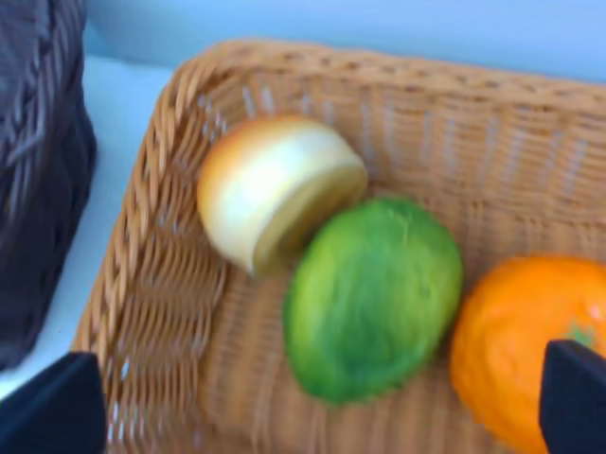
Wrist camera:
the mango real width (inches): 2.4
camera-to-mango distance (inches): 8.2
